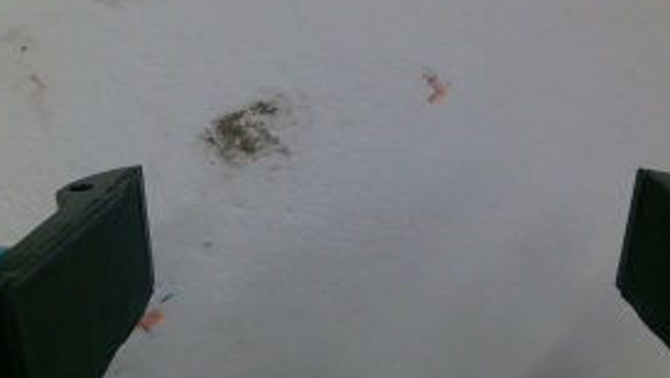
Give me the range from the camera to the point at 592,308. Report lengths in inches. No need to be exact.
Around 5 inches.

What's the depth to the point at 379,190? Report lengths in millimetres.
Around 138 millimetres.

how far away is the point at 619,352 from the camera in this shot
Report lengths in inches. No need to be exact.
Around 5 inches.

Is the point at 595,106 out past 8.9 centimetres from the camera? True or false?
True.

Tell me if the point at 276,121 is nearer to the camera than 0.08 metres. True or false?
False.

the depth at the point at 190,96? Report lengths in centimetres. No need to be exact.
Around 15 centimetres.

